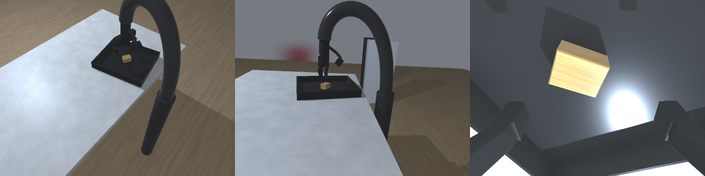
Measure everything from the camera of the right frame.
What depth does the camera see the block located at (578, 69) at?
0.123 m
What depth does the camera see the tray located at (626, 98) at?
0.171 m
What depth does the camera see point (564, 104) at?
0.177 m
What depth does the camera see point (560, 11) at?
0.123 m
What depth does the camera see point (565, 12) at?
0.124 m
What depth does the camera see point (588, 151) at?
0.227 m
